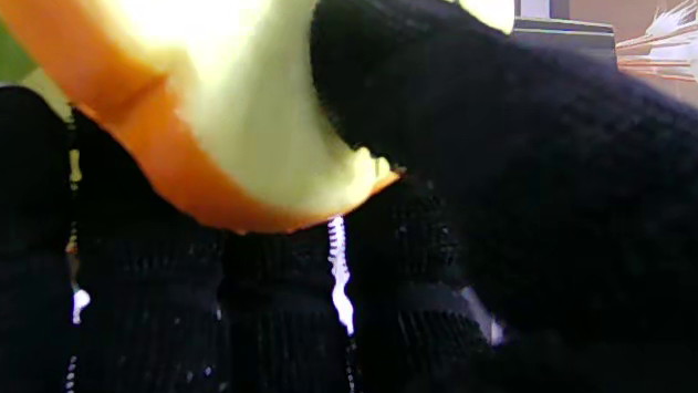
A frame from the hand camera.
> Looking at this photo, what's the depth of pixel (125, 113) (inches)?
approx. 2.7 in
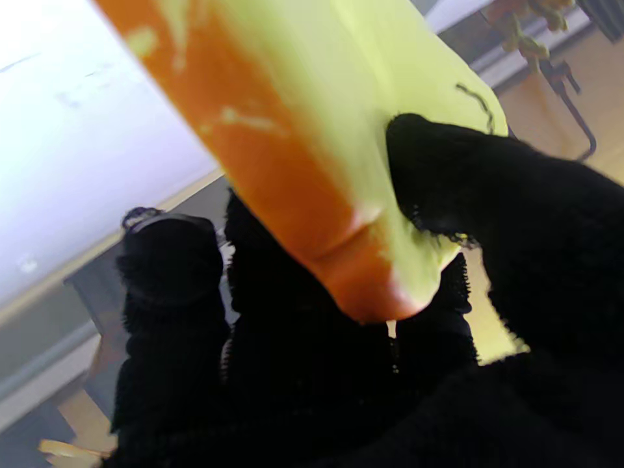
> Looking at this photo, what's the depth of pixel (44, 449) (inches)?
approx. 16.9 in
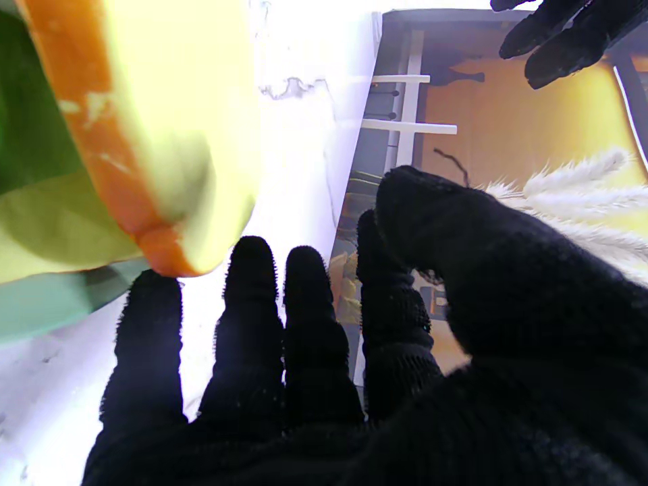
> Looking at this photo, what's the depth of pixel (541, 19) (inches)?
approx. 8.9 in
